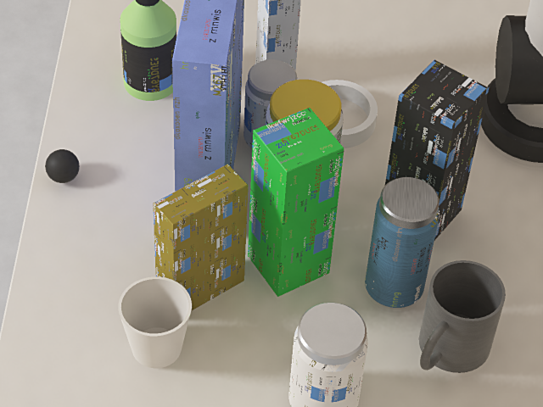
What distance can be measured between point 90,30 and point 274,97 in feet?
1.233

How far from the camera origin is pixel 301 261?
1.510 m

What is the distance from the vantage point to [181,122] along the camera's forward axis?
4.739ft

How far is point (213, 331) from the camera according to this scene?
150.3 centimetres

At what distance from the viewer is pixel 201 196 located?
55.55 inches

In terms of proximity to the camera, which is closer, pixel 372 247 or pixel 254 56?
pixel 372 247

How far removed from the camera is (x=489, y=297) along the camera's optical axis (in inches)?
58.11

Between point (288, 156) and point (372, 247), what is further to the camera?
point (372, 247)

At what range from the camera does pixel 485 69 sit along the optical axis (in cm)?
178.4

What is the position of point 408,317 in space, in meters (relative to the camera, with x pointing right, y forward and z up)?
(0.151, 1.525, -0.125)

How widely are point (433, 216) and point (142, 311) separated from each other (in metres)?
0.324

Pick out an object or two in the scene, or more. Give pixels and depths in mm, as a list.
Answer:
- box [293,200]: 1419 mm
- mug [462,299]: 1506 mm

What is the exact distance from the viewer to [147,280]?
145.0 cm

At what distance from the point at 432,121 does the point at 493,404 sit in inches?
11.97

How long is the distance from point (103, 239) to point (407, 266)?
1.159 ft

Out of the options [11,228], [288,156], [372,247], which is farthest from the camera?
[11,228]

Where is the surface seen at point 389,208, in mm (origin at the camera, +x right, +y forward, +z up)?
(121, 1425, -5)

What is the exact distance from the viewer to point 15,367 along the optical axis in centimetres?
146.3
